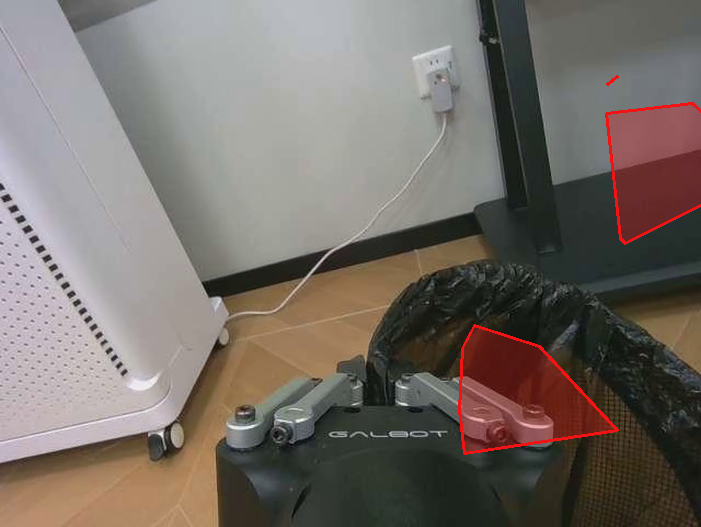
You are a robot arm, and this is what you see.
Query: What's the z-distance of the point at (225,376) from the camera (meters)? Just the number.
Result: 0.852
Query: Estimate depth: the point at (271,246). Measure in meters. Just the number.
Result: 1.108
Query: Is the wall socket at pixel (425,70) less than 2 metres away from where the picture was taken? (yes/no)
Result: Yes
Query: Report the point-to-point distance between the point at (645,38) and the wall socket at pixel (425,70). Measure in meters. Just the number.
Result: 0.439
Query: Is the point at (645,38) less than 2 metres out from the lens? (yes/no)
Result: Yes
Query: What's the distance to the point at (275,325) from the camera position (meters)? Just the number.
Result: 0.966
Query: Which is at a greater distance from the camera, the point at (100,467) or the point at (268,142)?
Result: point at (268,142)
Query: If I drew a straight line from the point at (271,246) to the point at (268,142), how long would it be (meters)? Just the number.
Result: 0.261
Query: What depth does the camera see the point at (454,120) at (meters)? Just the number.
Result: 0.942
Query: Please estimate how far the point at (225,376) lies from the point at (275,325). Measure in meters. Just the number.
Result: 0.163
